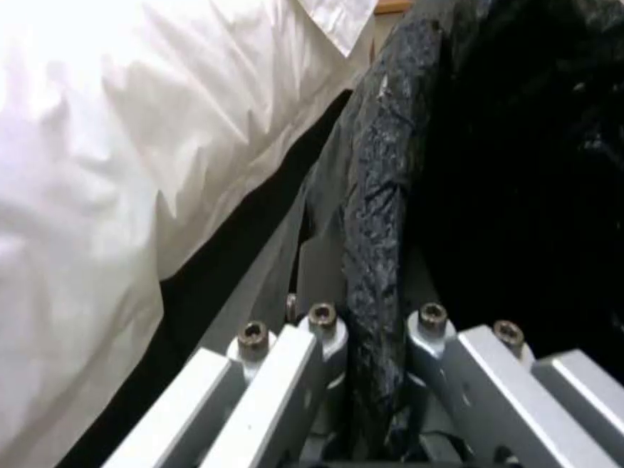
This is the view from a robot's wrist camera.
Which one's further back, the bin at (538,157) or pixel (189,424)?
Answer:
The bin at (538,157).
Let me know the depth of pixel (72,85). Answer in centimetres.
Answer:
28 centimetres.
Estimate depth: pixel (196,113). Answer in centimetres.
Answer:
39 centimetres.
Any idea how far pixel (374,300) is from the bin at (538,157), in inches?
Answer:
5 inches.
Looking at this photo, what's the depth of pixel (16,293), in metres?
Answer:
0.24 metres.
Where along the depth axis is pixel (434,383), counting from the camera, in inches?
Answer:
3 inches.
